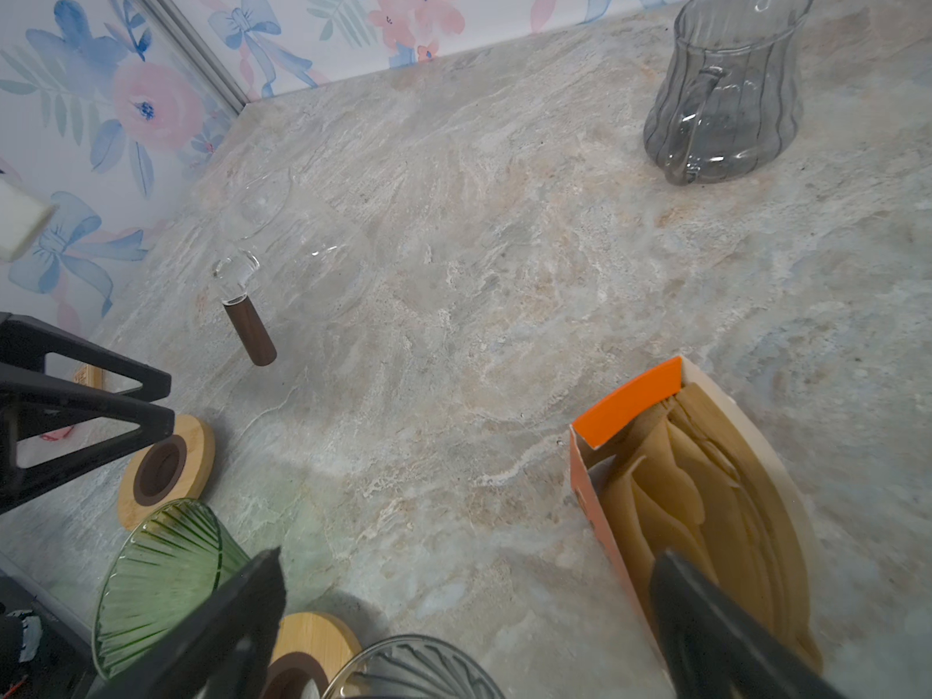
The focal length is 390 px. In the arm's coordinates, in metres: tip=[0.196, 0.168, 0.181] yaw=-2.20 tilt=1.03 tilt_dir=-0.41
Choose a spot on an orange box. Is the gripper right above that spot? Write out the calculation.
Orange box: pixel (622, 411)
Where the gripper would land: (562, 582)
Gap right in the image ≈ 0.047 m
Gap up in the image ≈ 0.055 m
Image right, in the arm's axes = (cos(yaw), sin(yaw)) = (cos(-2.20), sin(-2.20)) = (-0.589, -0.808)
Image up, in the arm's axes = (-sin(yaw), cos(yaw)) = (0.808, -0.589)
Move = gap right * image right + gap up * image up = 0.047 * (-0.589, -0.808) + 0.055 * (0.808, -0.589) = (0.017, -0.070) m
Goal = tip + move = (0.196, 0.168) + (0.017, -0.070) = (0.213, 0.098) m
Length of the move = sqrt(0.017^2 + (-0.070)^2) = 0.072 m
Lined up (within 0.02 m)? 0.072 >= 0.02, so no
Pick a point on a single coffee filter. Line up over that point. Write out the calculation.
Single coffee filter: pixel (695, 502)
Where the gripper would land: (562, 582)
Gap right in the image ≈ 0.065 m
Gap up in the image ≈ 0.021 m
Image right, in the arm's axes = (cos(yaw), sin(yaw)) = (cos(-2.20), sin(-2.20)) = (-0.589, -0.808)
Image up, in the arm's axes = (-sin(yaw), cos(yaw)) = (0.808, -0.589)
Move = gap right * image right + gap up * image up = 0.065 * (-0.589, -0.808) + 0.021 * (0.808, -0.589) = (-0.021, -0.065) m
Goal = tip + move = (0.196, 0.168) + (-0.021, -0.065) = (0.175, 0.103) m
Length of the move = sqrt((-0.021)^2 + (-0.065)^2) = 0.068 m
Lined up to begin with (within 0.02 m)? 0.068 >= 0.02, so no
